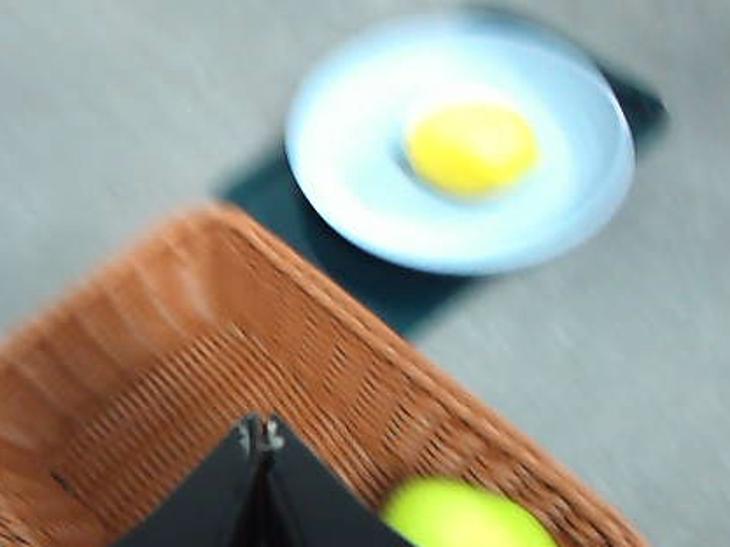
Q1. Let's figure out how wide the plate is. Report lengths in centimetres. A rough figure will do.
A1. Close to 21 centimetres.

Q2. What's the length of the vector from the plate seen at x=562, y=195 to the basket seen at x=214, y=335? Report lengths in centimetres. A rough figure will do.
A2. Looks like 23 centimetres.

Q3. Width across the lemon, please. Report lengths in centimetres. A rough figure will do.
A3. I'd estimate 7 centimetres.

